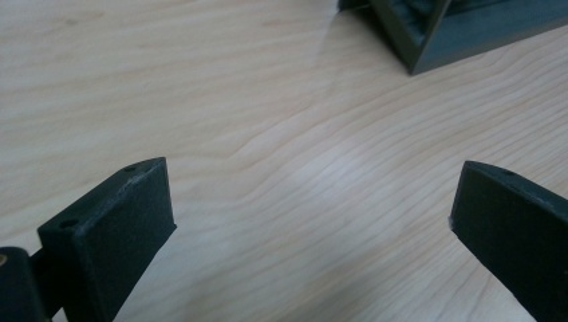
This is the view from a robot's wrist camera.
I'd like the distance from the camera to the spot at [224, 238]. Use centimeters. That's 12.7 cm.
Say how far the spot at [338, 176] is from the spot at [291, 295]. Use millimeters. 63 mm or so.
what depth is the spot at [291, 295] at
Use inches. Close to 4.6 in.
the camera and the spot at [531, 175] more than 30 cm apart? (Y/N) N
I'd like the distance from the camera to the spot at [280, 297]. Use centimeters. It's about 11.5 cm away.
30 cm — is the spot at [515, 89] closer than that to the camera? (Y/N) Y
